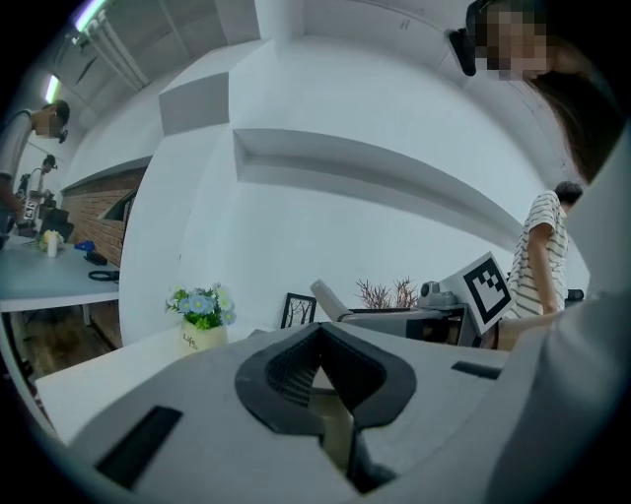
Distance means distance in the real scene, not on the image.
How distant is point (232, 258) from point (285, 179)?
0.391 metres

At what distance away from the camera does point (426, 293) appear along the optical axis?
0.534 feet

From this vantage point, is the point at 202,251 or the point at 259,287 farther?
the point at 259,287

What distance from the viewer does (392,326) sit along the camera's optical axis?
0.115m

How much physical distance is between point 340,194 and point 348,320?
0.550 metres

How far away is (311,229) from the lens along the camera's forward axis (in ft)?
1.869

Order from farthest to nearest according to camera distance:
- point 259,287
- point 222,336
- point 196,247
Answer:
point 259,287, point 196,247, point 222,336

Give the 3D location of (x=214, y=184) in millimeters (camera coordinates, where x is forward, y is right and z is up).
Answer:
(439, -359, 234)

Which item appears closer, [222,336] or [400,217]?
[222,336]

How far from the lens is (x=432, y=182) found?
1.771 feet

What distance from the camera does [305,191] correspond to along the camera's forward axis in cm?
58.3

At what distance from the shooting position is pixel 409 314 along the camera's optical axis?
11.5cm

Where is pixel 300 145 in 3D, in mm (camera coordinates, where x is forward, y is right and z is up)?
(510, -64, 416)

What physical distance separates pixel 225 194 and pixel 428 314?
67.6 cm

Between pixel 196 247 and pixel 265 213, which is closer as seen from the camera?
pixel 196 247

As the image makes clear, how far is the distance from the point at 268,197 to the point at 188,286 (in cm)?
44.3

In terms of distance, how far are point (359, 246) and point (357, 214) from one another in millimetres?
134

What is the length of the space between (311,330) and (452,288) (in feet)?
0.498

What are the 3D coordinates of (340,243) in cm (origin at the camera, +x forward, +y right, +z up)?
(57.0, 9.4, 2.8)

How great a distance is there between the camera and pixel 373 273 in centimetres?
56.4

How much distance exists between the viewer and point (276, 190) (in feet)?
1.902

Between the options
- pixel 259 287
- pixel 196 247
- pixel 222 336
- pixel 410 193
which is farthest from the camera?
pixel 410 193

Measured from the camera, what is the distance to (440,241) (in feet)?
1.937
